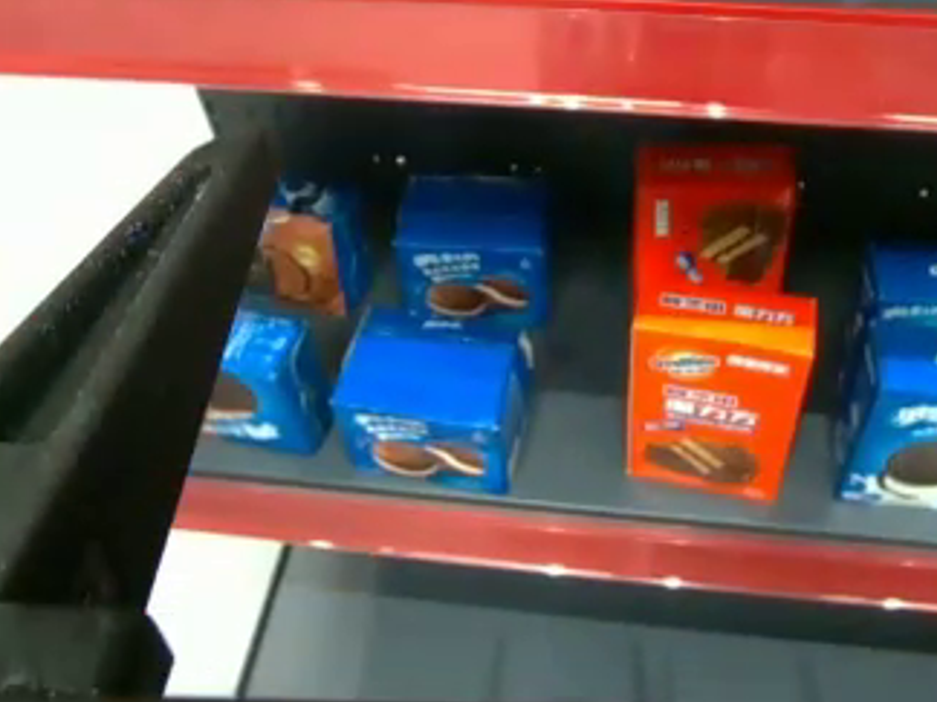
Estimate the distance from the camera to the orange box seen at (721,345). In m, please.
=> roughly 0.614 meters
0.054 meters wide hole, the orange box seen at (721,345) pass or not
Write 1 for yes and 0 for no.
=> 0
